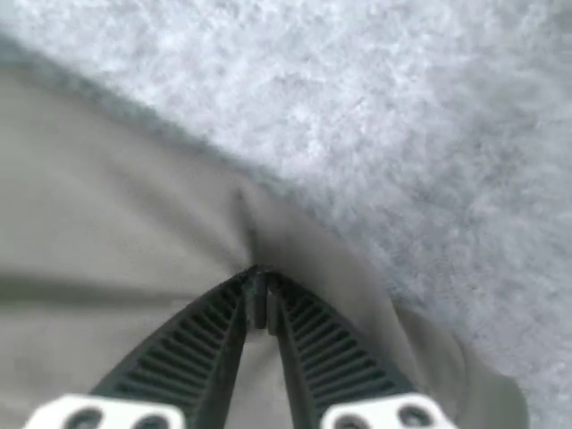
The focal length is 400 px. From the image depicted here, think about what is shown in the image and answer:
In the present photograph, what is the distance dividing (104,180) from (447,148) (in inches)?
3.66

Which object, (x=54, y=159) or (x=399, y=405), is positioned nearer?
(x=399, y=405)

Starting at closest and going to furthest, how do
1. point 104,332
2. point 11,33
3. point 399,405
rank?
point 399,405, point 11,33, point 104,332

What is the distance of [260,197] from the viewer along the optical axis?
4.36 inches

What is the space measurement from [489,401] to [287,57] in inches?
4.98

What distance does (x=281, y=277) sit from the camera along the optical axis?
0.396ft

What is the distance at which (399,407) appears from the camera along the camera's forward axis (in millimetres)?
76

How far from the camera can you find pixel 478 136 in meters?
0.110

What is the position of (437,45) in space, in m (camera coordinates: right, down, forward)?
(0.036, -0.043, 0.102)

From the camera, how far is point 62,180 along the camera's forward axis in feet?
0.346

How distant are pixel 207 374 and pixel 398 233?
0.217 ft

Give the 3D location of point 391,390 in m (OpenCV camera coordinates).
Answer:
(0.020, 0.036, 0.084)

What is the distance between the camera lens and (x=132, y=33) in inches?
3.93

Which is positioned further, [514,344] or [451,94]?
[514,344]

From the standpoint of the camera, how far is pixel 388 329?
0.401 feet

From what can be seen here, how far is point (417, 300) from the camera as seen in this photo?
12.7 cm

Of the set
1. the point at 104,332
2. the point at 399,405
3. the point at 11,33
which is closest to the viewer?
the point at 399,405

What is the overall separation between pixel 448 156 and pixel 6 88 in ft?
0.376

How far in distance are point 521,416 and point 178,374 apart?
125 millimetres

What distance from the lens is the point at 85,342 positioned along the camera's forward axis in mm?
124

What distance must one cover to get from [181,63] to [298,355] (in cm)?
7.8

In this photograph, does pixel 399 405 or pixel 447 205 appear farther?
pixel 447 205

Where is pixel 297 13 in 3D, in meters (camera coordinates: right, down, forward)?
(0.001, -0.049, 0.099)
